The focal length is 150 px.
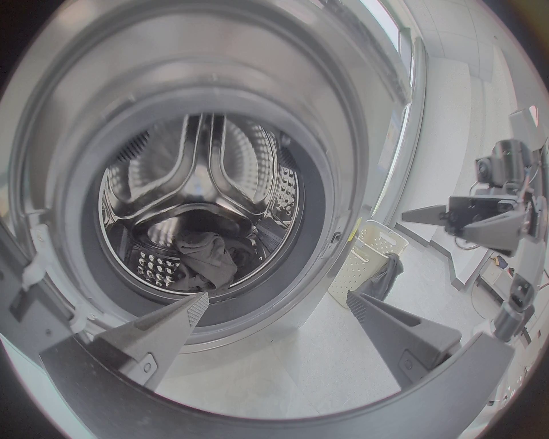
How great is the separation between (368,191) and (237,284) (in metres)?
0.323

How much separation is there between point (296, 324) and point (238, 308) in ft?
0.998

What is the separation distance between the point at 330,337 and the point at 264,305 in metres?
0.489

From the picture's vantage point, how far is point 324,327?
1.764ft

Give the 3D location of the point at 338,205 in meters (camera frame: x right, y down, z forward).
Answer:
(0.100, -0.020, 0.217)

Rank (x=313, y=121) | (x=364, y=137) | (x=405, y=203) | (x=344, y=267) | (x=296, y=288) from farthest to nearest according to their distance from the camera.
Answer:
(x=405, y=203), (x=344, y=267), (x=296, y=288), (x=364, y=137), (x=313, y=121)

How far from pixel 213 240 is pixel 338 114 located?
0.978ft

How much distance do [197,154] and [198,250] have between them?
225mm

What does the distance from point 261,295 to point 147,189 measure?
14.16 inches

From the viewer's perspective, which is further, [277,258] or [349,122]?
[277,258]

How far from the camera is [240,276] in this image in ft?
1.037

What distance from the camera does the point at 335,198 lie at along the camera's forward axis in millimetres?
206

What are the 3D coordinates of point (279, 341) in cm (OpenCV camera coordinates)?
(2.1, 45.0, 45.1)

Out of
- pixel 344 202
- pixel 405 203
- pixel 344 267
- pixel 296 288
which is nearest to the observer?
pixel 344 202

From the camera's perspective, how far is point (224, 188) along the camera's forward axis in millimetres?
397

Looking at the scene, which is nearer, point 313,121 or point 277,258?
point 313,121

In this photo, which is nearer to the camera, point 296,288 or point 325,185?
point 325,185

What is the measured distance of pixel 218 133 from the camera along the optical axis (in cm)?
32.3

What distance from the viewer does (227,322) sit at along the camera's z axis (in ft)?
0.752

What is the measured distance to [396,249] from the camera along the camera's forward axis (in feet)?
2.159

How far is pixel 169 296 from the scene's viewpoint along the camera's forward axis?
8.27 inches

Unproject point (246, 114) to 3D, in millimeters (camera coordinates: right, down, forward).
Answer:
(-20, -78, 97)

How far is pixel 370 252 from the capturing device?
47.5 centimetres
